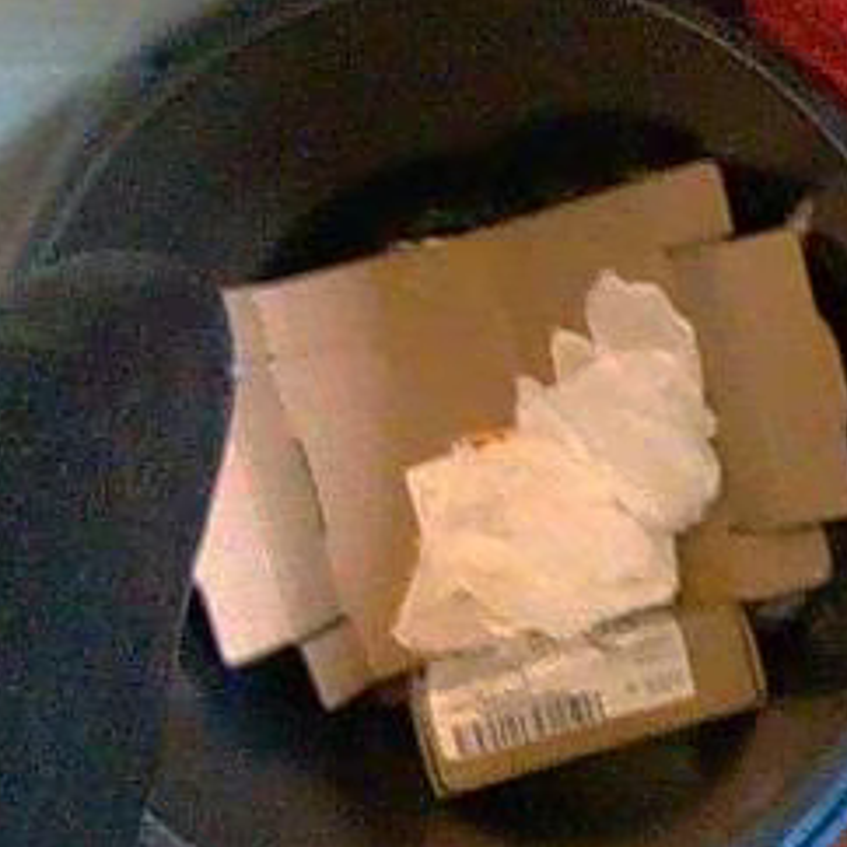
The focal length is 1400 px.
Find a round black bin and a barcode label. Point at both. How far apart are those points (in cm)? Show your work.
Round black bin: pixel (288, 831), depth ≈ 45.3 cm
Barcode label: pixel (491, 701), depth ≈ 50.5 cm
Gap across the image ≈ 6.9 cm
Depth gap = 50.5 − 45.3 = 5.2 cm
Distance = √(gap across the image² + depth gap²) = √(6.9² + 5.2²) = 8.6 cm
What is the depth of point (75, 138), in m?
0.440
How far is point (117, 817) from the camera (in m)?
0.078
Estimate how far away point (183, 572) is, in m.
0.088
